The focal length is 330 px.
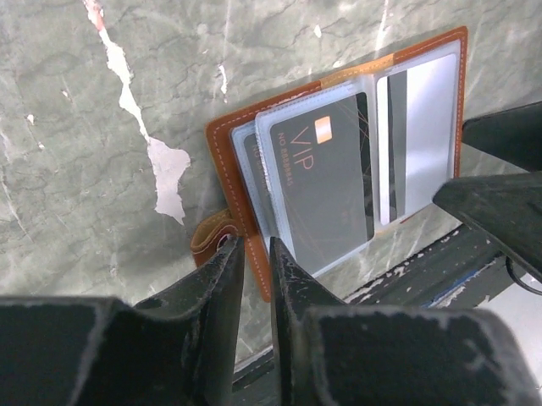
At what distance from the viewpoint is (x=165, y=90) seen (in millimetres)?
123

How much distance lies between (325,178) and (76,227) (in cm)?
10.2

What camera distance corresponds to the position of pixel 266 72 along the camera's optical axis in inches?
5.48

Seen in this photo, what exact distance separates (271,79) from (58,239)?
0.348 ft

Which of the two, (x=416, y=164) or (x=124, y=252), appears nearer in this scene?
(x=124, y=252)

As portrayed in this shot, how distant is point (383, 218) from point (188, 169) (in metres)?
0.117

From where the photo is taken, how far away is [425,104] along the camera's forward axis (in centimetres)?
17.0

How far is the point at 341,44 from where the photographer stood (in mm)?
151

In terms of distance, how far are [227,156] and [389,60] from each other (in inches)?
3.70

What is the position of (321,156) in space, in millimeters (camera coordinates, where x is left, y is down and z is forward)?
(-22, -21, 140)

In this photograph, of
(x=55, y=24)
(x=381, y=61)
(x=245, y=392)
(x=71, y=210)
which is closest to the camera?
(x=55, y=24)

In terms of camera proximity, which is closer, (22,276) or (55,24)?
(55,24)

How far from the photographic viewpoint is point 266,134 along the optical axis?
0.416ft

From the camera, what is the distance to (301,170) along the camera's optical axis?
5.42 inches

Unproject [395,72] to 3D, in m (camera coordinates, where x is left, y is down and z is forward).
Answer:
(-0.060, -0.064, 0.158)

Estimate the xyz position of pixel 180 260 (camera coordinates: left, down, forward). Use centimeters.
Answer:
(4.1, 2.6, 15.3)

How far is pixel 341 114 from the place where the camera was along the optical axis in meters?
0.137

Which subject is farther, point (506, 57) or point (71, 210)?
point (506, 57)

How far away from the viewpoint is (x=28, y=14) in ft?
0.320

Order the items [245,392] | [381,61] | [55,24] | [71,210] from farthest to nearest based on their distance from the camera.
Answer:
[245,392]
[381,61]
[71,210]
[55,24]

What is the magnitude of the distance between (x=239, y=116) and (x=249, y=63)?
0.073 ft

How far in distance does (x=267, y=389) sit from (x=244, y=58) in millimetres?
201

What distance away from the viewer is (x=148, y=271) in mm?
147
